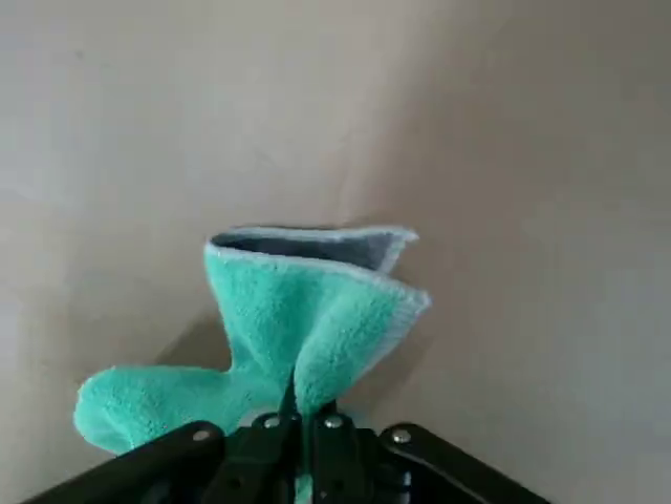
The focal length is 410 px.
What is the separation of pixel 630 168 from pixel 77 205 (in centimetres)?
24.2

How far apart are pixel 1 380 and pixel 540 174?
0.325 m

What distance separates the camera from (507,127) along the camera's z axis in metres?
0.149

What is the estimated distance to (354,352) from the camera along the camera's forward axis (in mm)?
139

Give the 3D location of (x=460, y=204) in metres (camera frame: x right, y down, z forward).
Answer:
(0.049, -0.021, 0.161)

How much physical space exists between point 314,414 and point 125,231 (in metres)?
0.139

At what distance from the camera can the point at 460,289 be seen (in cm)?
17.2

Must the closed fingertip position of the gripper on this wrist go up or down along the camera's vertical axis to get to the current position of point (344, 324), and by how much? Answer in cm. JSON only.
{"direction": "up", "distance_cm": 2.7}

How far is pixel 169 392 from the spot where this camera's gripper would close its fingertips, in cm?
5.9

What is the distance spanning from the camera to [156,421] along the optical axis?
15.6cm

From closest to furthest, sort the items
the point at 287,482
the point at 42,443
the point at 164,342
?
the point at 287,482
the point at 164,342
the point at 42,443

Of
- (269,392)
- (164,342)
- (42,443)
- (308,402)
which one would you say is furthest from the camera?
(42,443)

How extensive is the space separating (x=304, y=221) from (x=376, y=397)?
0.093 metres

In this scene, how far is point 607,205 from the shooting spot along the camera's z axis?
150 millimetres

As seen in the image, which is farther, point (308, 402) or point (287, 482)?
point (308, 402)

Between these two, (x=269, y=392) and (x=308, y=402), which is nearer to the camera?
(x=308, y=402)

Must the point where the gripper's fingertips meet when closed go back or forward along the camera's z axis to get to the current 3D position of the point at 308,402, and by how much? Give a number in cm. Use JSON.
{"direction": "back", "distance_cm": 2.6}

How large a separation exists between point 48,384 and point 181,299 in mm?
121

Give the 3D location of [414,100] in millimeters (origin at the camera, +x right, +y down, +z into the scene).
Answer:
(29, -59, 153)

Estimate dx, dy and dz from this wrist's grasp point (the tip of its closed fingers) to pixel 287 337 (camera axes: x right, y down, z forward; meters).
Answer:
(-0.011, -0.020, 0.000)

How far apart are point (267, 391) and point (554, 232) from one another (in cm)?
12.8

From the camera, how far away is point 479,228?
0.534ft

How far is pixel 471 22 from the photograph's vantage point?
14.1 centimetres

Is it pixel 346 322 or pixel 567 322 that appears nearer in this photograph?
pixel 346 322

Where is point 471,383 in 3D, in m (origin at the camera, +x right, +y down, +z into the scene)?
(0.061, 0.058, 0.185)

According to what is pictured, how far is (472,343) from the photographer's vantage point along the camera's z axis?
0.587 ft

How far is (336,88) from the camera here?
0.519 feet
